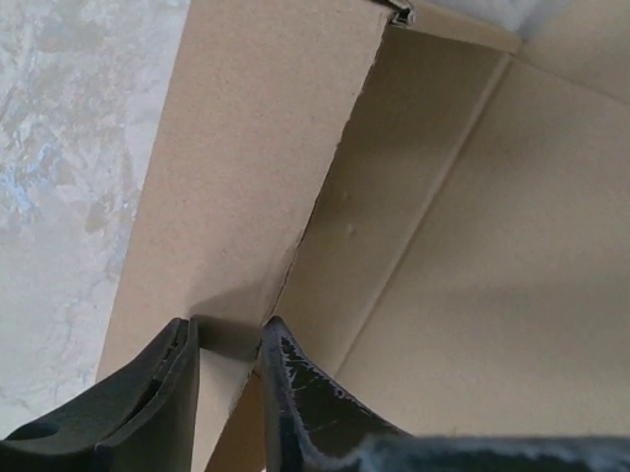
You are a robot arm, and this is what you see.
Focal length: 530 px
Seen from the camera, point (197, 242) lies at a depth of 13 cm.
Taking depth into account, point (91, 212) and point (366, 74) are 20 cm apart.
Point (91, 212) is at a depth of 26 cm.
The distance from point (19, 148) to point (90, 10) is 9 cm.
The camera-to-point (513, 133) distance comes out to 19 cm.
